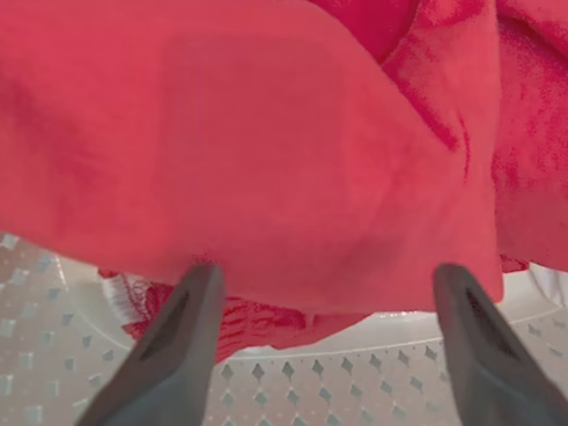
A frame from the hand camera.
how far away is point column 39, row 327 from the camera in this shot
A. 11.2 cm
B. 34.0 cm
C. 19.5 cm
C
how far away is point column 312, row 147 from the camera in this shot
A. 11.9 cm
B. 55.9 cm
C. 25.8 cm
A
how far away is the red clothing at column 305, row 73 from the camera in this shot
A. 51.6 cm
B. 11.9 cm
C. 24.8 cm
B
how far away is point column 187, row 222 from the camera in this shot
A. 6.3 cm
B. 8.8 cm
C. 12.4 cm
C
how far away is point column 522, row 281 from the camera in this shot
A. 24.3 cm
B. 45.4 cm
A
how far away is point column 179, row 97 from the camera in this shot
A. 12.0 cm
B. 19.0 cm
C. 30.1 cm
A
